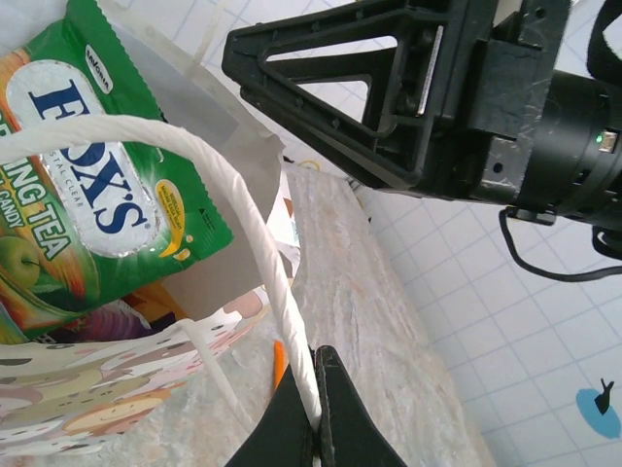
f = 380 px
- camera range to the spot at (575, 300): 69.1 centimeters
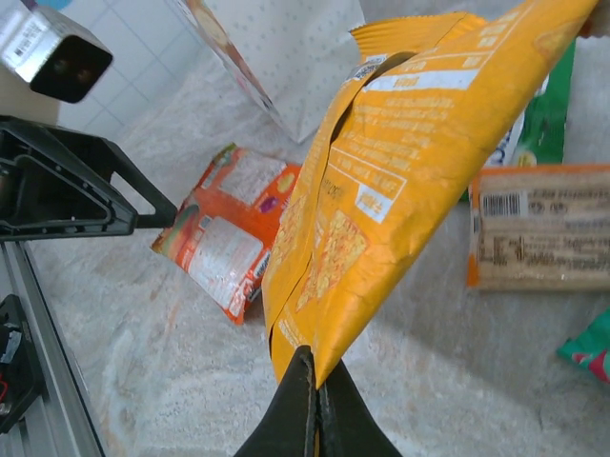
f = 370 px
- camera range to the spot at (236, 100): 48.9 centimeters
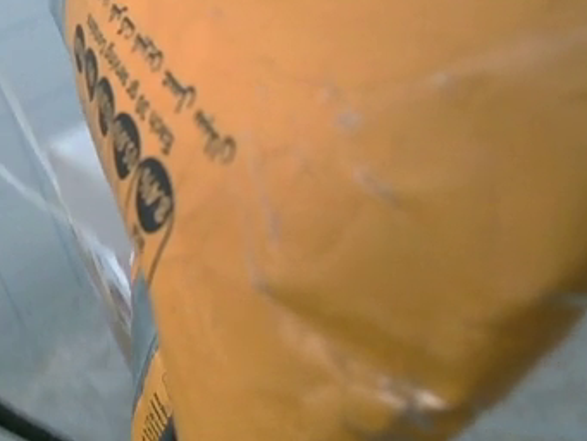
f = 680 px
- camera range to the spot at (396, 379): 5.8 centimeters
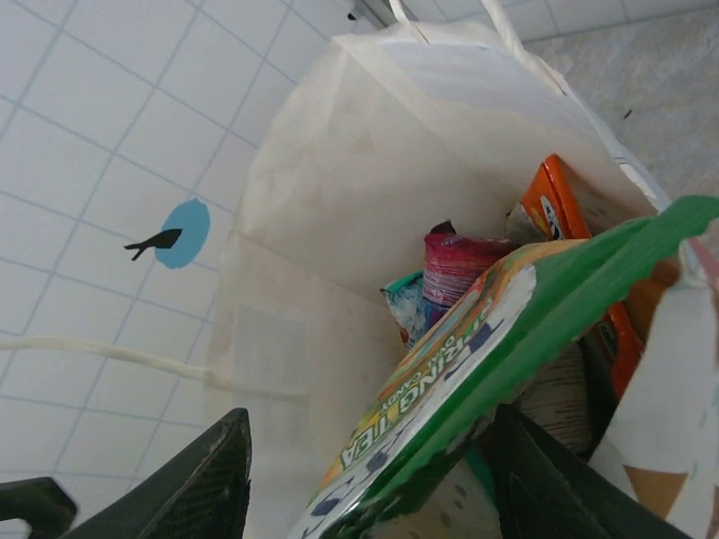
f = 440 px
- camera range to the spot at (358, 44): 20.5 centimeters
